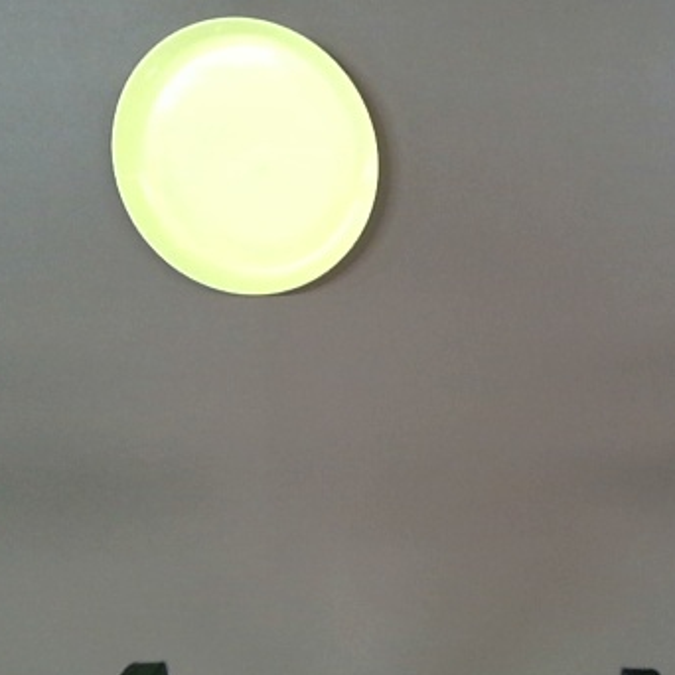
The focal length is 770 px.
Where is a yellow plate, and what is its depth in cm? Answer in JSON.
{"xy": [243, 141], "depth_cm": 54.4}
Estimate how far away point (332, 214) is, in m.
0.558
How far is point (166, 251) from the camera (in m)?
0.557
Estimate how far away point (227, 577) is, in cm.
65.7
